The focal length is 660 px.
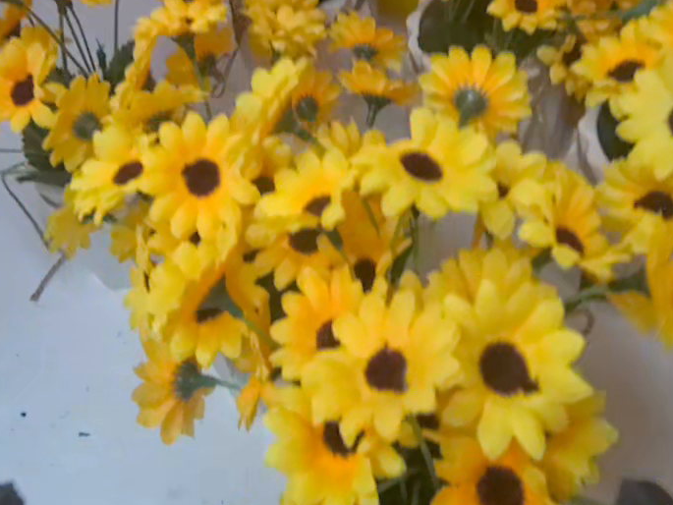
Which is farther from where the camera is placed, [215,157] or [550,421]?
[215,157]

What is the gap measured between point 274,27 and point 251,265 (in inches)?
4.69

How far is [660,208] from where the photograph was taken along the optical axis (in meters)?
0.226

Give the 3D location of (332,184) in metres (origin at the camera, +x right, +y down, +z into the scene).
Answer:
(-0.002, -0.019, 0.184)

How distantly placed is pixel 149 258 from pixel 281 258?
0.179 feet

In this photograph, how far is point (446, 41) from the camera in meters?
0.313

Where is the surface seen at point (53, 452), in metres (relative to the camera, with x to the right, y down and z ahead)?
(-0.135, 0.086, 0.329)

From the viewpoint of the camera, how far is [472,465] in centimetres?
17.3

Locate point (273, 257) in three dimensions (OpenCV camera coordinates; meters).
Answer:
(-0.019, 0.000, 0.193)

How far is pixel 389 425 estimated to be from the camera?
6.10 inches

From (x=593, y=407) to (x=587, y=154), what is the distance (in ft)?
0.444

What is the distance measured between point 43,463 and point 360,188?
0.231 metres

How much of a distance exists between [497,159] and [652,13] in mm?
97

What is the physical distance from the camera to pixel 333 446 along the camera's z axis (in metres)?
0.170

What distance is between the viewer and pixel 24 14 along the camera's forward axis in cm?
26.4

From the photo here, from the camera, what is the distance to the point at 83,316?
0.365m

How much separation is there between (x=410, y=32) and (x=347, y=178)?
166 mm

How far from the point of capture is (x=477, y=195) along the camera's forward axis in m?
0.181

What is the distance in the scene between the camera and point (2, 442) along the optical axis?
334mm
